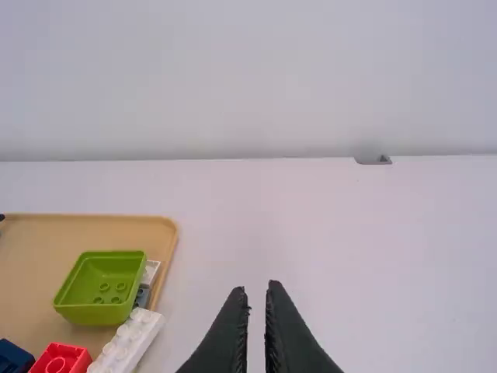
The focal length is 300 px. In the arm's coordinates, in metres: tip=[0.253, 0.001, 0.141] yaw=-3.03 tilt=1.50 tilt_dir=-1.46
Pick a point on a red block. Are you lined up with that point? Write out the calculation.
Red block: pixel (60, 357)
Spot straight below the gripper: below the picture
Gap right in the picture ~ -0.150 m
Gap up in the picture ~ 0.072 m
Picture right, in the arm's axes = (cos(yaw), sin(yaw)) = (cos(-3.03), sin(-3.03)) = (-0.994, -0.111)
Picture up, in the arm's axes = (-sin(yaw), cos(yaw)) = (0.111, -0.994)
Move = gap right * picture right + gap up * picture up = -0.150 * (-0.994, -0.111) + 0.072 * (0.111, -0.994) = (0.157, -0.055) m
Target = tip + move = (0.253, 0.001) + (0.157, -0.055) = (0.410, -0.054) m
Distance to move = sqrt(0.157**2 + (-0.055)**2) = 0.166 m
Lined up (within 0.02 m)? 0.166 >= 0.02, so no
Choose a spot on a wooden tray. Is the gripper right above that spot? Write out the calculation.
Wooden tray: pixel (42, 246)
Spot straight below the gripper: below the picture
Gap right in the picture ~ -0.260 m
Gap up in the picture ~ 0.219 m
Picture right, in the arm's axes = (cos(yaw), sin(yaw)) = (cos(-3.03), sin(-3.03)) = (-0.994, -0.111)
Picture up, in the arm's axes = (-sin(yaw), cos(yaw)) = (0.111, -0.994)
Move = gap right * picture right + gap up * picture up = -0.260 * (-0.994, -0.111) + 0.219 * (0.111, -0.994) = (0.283, -0.189) m
Target = tip + move = (0.253, 0.001) + (0.283, -0.189) = (0.536, -0.188) m
Distance to move = sqrt(0.283**2 + (-0.189)**2) = 0.340 m
Lined up (within 0.02 m)? 0.340 >= 0.02, so no
